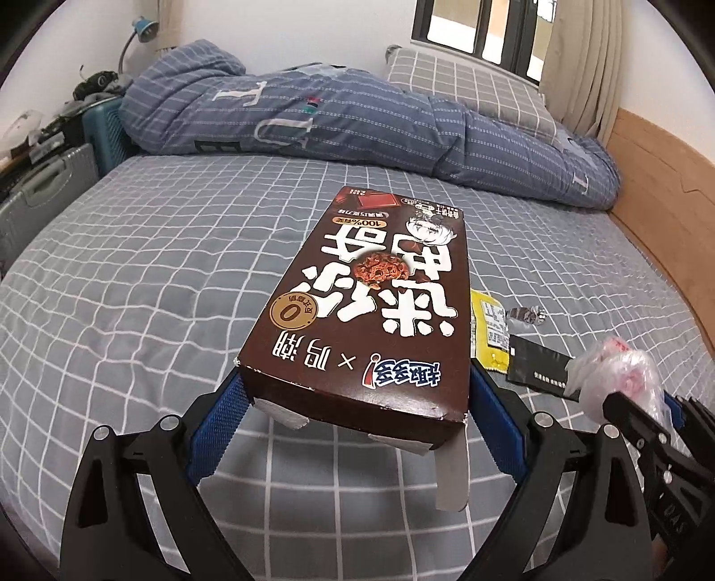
4 cm wide hole, the brown snack box pass or not
Answer yes or no.
=> No.
